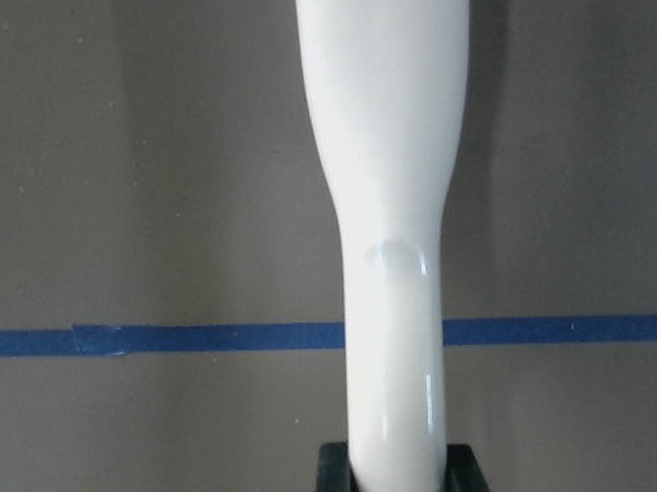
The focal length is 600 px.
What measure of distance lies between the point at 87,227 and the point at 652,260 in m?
0.19

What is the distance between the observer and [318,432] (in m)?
0.22

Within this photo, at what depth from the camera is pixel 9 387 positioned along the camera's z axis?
0.22m

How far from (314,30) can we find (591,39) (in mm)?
93

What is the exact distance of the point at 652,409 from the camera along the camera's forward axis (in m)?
0.21

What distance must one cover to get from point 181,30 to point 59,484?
6.60 inches

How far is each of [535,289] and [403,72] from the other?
99mm

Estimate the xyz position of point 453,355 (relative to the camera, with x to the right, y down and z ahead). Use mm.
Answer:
(44, 39, 209)

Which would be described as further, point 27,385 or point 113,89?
point 27,385

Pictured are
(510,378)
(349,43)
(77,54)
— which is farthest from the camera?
(510,378)

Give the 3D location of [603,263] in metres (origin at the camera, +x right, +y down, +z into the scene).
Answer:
(0.093, 0.006, 0.200)

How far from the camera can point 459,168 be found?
0.19 meters

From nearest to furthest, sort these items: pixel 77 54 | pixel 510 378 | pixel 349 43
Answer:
pixel 349 43 → pixel 77 54 → pixel 510 378

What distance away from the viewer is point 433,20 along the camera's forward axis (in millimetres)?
140

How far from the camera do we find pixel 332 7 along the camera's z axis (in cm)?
14.2

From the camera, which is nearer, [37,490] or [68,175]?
[68,175]

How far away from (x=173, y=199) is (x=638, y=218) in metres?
0.15

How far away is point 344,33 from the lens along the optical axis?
142mm

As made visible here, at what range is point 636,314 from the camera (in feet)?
0.67

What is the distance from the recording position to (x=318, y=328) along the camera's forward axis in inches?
8.15

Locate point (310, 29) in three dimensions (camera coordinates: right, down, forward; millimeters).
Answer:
(-4, -53, 148)

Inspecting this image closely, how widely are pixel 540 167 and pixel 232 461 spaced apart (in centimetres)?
15.0

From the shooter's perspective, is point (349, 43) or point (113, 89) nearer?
point (349, 43)
